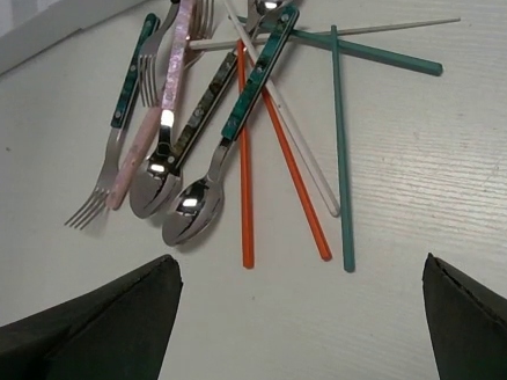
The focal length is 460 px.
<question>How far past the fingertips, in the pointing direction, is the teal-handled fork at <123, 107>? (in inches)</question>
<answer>10.2 inches.</answer>
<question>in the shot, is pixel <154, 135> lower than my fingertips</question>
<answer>No.</answer>
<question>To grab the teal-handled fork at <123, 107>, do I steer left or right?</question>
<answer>Left.</answer>
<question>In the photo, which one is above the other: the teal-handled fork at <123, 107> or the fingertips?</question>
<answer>The teal-handled fork at <123, 107>.</answer>
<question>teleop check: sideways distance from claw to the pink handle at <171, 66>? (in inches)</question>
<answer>Left by 4.9 inches.</answer>
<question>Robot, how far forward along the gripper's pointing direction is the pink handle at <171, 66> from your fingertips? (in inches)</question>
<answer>10.6 inches.</answer>
